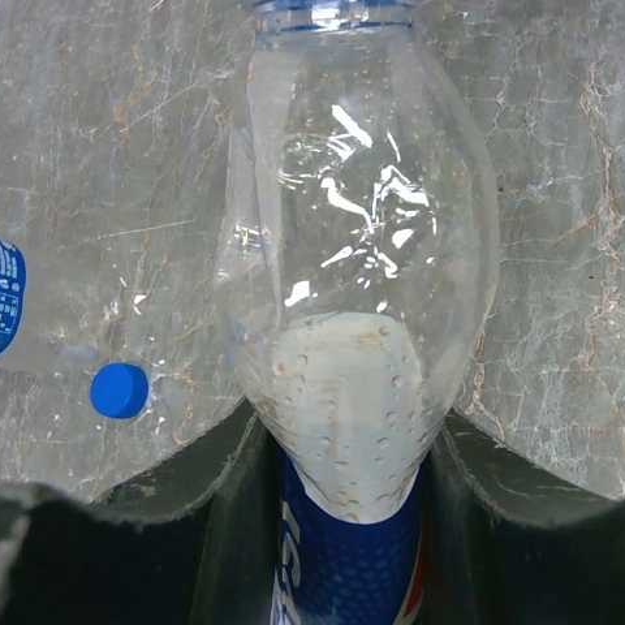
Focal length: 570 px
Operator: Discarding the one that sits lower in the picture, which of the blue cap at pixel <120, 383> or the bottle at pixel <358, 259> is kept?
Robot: the bottle
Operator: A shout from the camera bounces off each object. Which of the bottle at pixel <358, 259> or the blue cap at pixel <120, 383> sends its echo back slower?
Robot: the blue cap
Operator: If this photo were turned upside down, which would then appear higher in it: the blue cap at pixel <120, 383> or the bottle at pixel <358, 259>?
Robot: the blue cap
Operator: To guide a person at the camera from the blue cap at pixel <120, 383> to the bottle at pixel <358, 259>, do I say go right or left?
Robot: right
